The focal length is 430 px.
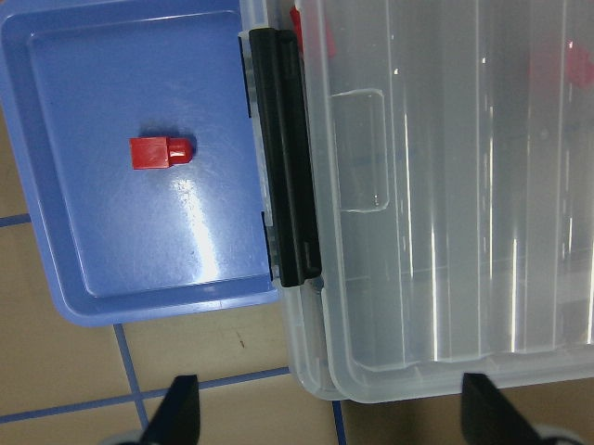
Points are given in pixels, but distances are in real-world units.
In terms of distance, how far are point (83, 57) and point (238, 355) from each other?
1.208 feet

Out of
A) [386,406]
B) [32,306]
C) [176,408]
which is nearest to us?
[176,408]

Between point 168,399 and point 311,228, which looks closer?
point 168,399

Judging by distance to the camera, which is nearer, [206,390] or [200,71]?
[200,71]

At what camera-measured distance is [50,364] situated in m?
0.51

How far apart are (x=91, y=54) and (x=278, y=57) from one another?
255mm

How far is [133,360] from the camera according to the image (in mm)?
509

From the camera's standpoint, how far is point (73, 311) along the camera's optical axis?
46.3 cm

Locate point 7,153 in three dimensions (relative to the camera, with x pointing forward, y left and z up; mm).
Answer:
(452, 310, 73)

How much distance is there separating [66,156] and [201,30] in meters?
0.20

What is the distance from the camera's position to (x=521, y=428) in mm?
110

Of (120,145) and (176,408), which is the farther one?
(120,145)

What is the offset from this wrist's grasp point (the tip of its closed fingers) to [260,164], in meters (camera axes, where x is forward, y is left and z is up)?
(0.147, 0.041, 0.100)

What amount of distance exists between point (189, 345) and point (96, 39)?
13.70 inches

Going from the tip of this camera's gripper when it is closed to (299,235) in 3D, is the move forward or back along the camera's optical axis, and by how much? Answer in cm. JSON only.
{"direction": "forward", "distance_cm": 14.9}

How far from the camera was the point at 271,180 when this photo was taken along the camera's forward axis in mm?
300

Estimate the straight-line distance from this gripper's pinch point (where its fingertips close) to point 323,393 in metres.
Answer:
0.19

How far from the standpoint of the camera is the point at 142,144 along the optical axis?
1.400 ft

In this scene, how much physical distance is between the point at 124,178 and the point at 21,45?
0.525ft

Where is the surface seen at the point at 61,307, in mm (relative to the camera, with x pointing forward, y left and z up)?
(461, 257, -92)

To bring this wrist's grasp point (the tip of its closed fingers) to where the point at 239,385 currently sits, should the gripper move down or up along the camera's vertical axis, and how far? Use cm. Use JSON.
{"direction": "down", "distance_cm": 14.1}

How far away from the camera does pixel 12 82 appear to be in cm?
41.6

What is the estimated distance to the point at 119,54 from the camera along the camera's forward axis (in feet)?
1.43

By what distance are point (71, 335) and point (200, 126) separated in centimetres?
28.6

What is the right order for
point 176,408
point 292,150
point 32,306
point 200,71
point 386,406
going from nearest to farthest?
point 176,408
point 292,150
point 200,71
point 32,306
point 386,406

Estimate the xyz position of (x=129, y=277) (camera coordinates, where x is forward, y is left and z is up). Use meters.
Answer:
(0.486, 0.194, -0.063)

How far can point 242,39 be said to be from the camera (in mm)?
290
